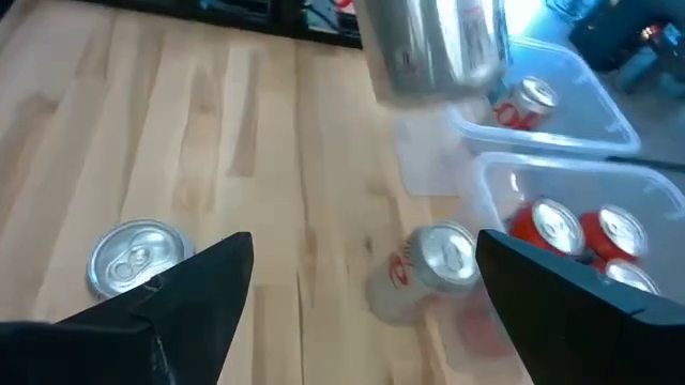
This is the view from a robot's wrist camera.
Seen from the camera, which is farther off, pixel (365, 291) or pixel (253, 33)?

pixel (253, 33)

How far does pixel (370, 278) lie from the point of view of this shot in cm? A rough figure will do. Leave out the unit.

37

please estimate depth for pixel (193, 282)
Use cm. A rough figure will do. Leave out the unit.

7

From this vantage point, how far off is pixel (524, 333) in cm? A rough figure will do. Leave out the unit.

9

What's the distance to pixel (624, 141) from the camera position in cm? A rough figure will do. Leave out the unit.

40

